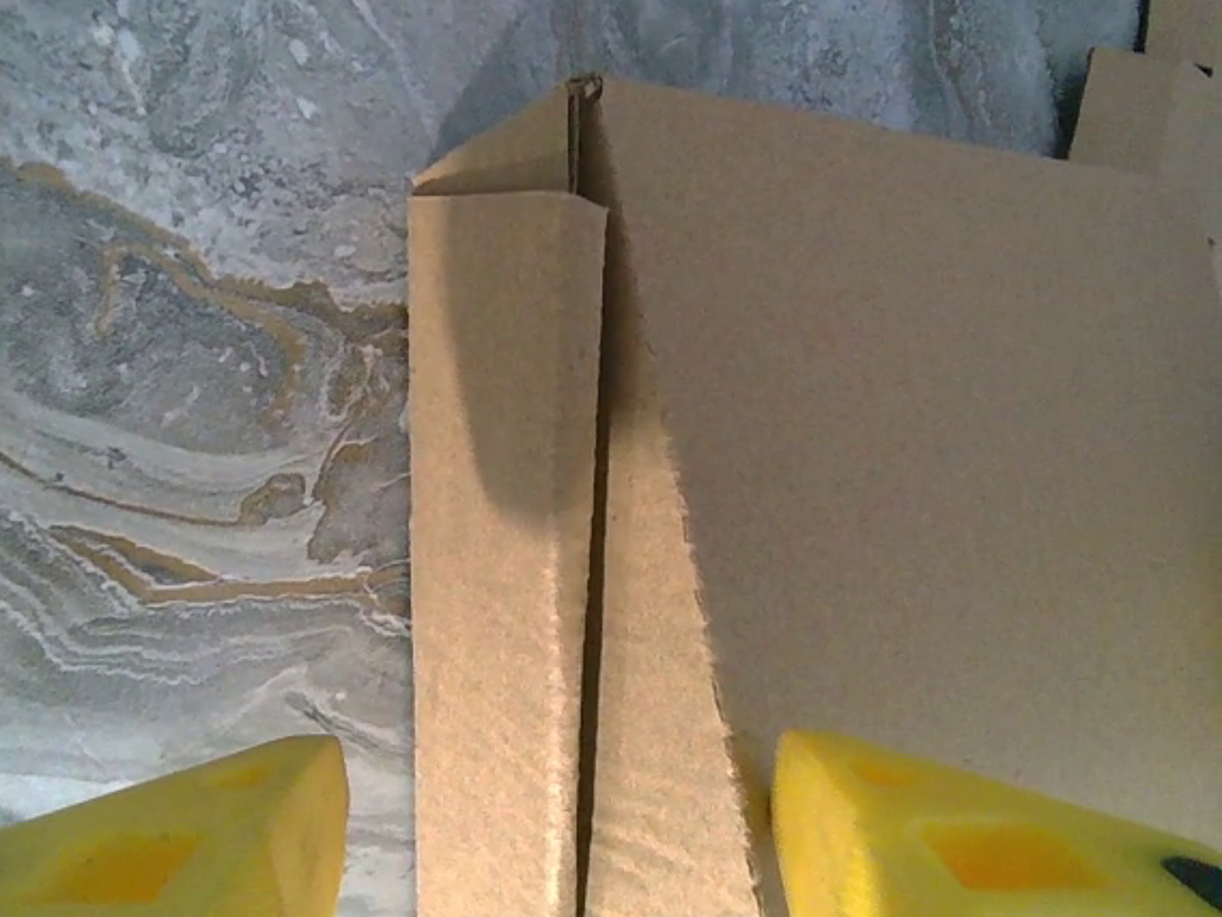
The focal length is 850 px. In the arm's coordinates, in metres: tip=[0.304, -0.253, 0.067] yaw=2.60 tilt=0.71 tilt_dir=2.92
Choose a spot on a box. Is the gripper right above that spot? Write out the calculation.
Box: pixel (818, 418)
Spot straight below the gripper: (345, 626)
Offset right in the image ≈ 0.046 m
Offset up in the image ≈ 0.035 m
Image right, in the arm's axes = (cos(yaw), sin(yaw)) = (cos(2.60), sin(2.60)) = (-0.857, 0.516)
Image up, in the arm's axes = (-sin(yaw), cos(yaw)) = (-0.516, -0.857)
Move = offset right * image right + offset up * image up = 0.046 * (-0.857, 0.516) + 0.035 * (-0.516, -0.857) = (-0.057, -0.006) m
Target = tip + move = (0.304, -0.253) + (-0.057, -0.006) = (0.247, -0.259) m
Length of the move = sqrt((-0.057)^2 + (-0.006)^2) = 0.057 m
Lined up (within 0.02 m)? 0.057 >= 0.02, so no
